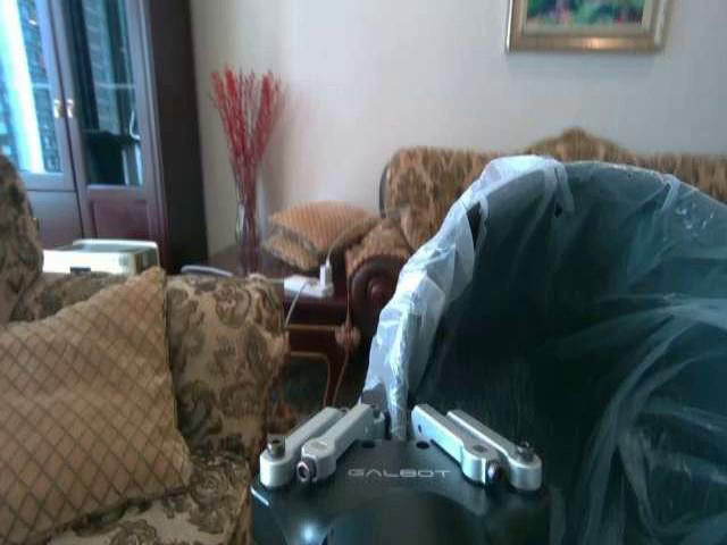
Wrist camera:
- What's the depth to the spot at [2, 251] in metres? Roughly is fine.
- 0.9 m.
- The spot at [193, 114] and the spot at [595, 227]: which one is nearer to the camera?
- The spot at [595, 227].
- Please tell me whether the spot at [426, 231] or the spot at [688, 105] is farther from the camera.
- The spot at [688, 105].
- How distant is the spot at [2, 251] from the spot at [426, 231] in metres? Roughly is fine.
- 1.2 m.
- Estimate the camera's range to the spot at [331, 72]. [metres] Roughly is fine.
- 2.1 m.
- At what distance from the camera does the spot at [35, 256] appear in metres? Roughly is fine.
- 1.0 m.
